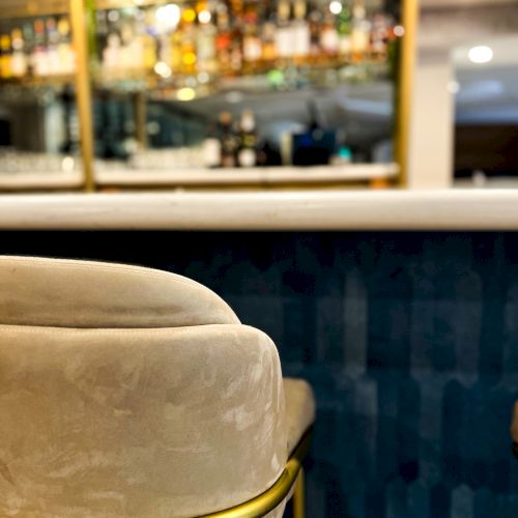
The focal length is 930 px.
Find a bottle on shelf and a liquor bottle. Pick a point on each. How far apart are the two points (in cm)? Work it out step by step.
Bottle on shelf: pixel (205, 41), depth ≈ 394.2 cm
Liquor bottle: pixel (223, 39), depth ≈ 393.4 cm
Difference across the image ≈ 7.5 cm
Depth difference = 394.2 - 393.4 = 0.8 cm
Straight-line distance = √(difference across the image² + depth difference²) = √(7.5² + 0.8²) = 7.5 cm
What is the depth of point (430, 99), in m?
4.94
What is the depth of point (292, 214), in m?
2.24
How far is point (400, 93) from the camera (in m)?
3.63
